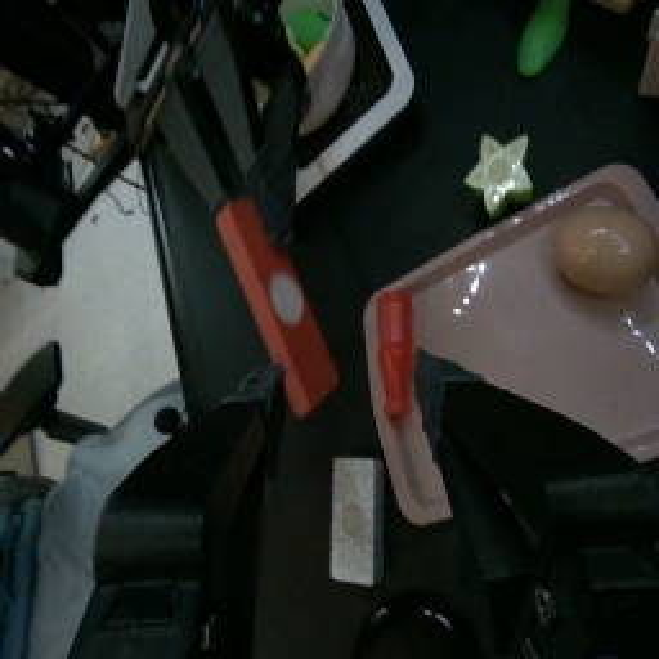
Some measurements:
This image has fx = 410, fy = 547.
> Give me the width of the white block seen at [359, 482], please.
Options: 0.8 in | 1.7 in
1.7 in
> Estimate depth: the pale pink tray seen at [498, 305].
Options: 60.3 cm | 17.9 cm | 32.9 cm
32.9 cm
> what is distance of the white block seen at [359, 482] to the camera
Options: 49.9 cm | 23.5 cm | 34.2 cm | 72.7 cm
34.2 cm
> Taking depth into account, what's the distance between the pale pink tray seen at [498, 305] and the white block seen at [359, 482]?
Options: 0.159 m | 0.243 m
0.159 m
